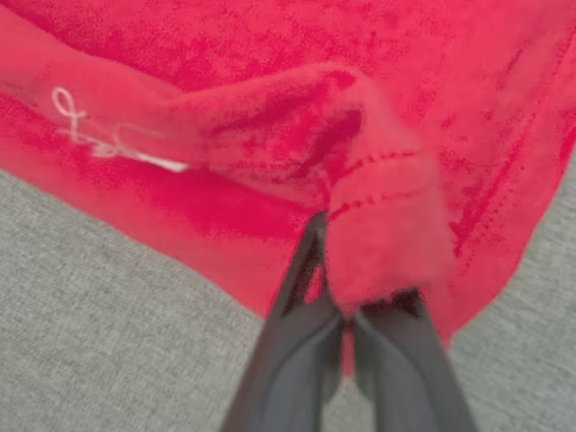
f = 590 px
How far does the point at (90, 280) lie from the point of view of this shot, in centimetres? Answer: 17.8
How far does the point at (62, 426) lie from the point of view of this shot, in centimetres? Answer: 17.3
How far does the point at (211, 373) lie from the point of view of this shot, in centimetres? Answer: 16.9
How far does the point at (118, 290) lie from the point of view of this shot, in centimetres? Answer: 17.6
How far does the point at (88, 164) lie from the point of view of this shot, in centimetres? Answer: 18.1
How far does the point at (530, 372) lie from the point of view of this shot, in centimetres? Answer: 15.9
